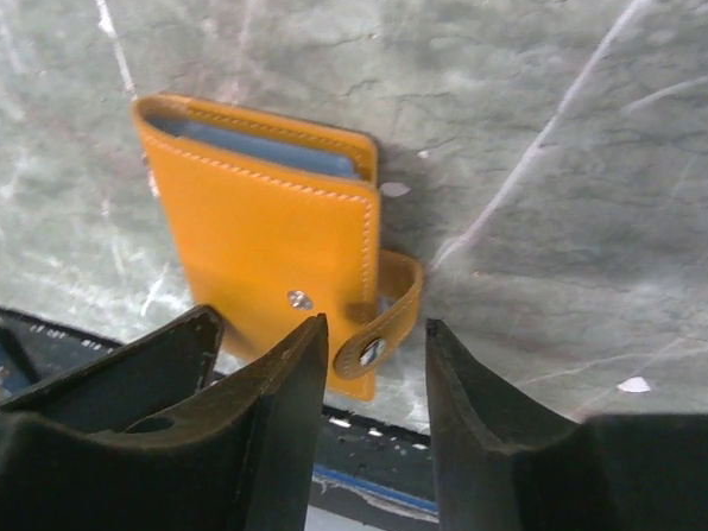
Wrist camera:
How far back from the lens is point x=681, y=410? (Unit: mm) 169
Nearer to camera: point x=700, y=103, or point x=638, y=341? point x=700, y=103
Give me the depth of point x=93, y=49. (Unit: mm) 155
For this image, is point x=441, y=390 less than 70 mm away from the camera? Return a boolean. false
